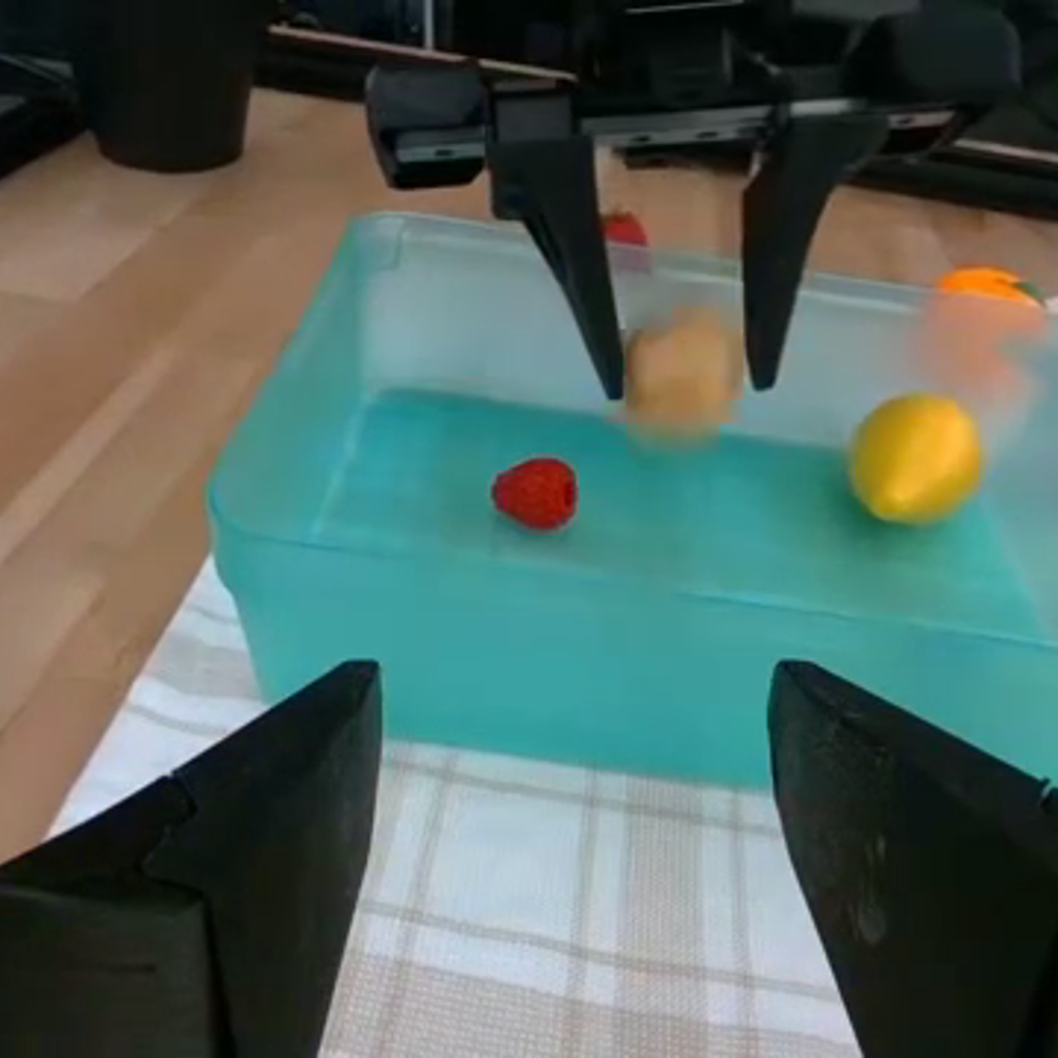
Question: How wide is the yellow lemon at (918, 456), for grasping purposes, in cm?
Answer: 4.1 cm

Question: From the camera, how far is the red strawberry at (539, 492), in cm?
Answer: 30.4 cm

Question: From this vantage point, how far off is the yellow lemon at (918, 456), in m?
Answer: 0.314 m

